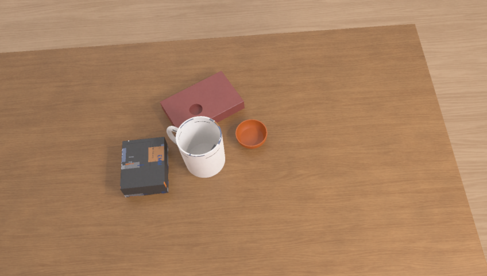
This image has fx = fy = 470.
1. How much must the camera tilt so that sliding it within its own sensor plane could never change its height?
About 30 deg.
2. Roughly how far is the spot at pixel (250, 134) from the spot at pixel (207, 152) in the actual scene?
About 15.3cm.
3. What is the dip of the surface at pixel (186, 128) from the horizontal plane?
About 89 deg.
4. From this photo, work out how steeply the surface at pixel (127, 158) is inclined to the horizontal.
About 0 deg.
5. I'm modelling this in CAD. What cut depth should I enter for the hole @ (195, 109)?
About 1.0cm.
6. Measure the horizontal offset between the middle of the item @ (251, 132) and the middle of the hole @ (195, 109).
About 13.3cm.
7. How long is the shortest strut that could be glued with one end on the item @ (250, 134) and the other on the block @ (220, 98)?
About 4.1cm.
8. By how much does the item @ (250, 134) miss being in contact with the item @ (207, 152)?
About 3.3cm.
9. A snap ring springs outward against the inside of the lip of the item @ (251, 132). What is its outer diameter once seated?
About 6.2cm.
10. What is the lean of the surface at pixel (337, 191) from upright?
About 90 deg.
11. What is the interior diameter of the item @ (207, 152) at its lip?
About 8.2cm.
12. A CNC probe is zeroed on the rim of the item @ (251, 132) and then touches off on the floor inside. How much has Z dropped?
About 2.1cm.
